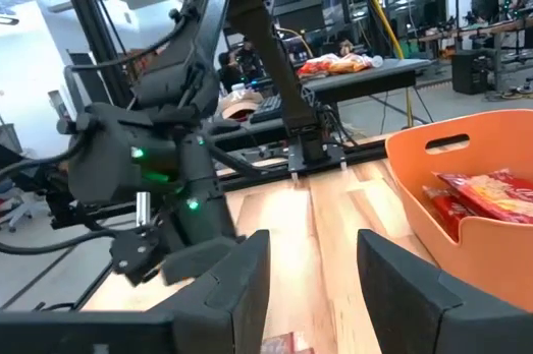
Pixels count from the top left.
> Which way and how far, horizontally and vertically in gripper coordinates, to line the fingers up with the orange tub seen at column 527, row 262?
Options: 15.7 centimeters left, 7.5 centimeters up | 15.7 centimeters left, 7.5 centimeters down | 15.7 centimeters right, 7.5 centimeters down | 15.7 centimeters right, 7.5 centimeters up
15.7 centimeters right, 7.5 centimeters down
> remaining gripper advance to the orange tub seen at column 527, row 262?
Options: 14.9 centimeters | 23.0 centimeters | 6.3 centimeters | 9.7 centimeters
9.7 centimeters
